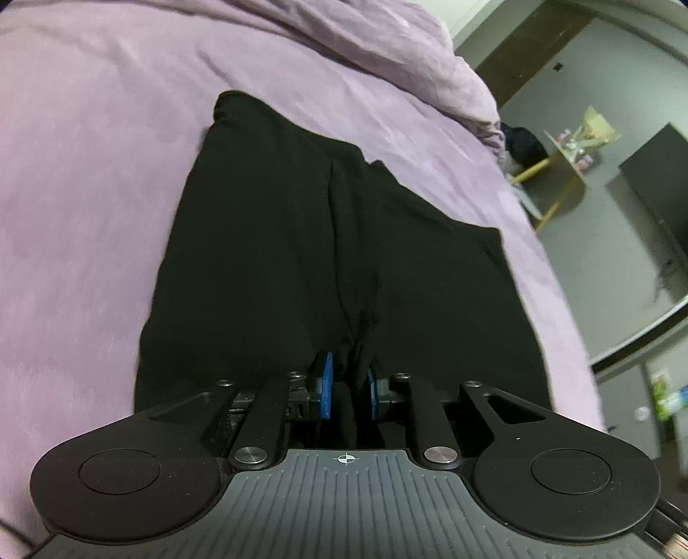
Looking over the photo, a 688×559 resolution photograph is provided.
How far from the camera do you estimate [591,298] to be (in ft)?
4.628

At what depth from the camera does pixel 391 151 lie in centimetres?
37.0

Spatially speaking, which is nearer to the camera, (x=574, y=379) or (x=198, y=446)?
(x=198, y=446)

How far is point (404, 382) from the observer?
0.102m

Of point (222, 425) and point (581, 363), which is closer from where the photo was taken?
point (222, 425)

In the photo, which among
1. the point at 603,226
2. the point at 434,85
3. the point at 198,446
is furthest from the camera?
the point at 603,226

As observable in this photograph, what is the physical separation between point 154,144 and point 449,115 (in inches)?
28.77

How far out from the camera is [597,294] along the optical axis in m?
1.380

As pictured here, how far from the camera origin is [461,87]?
65.3 centimetres

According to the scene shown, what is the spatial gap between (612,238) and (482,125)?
4.367 ft

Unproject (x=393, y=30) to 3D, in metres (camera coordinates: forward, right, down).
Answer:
(0.514, 0.104, -0.535)

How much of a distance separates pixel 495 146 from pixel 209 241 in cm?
91.4

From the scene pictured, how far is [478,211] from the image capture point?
40.7 centimetres

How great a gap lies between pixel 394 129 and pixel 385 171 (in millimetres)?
175

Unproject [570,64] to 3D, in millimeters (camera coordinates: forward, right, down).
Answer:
(1718, 1932, -1880)

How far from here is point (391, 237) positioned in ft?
0.777

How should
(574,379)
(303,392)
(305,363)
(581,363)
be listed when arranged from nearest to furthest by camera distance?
(303,392)
(305,363)
(574,379)
(581,363)

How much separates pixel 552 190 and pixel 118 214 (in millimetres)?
2313

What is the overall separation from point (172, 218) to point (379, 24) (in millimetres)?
629

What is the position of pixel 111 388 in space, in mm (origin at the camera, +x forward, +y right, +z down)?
(102, -97, 43)

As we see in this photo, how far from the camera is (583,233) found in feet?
5.068

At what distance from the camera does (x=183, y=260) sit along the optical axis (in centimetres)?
14.1

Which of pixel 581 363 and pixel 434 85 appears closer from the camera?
pixel 581 363
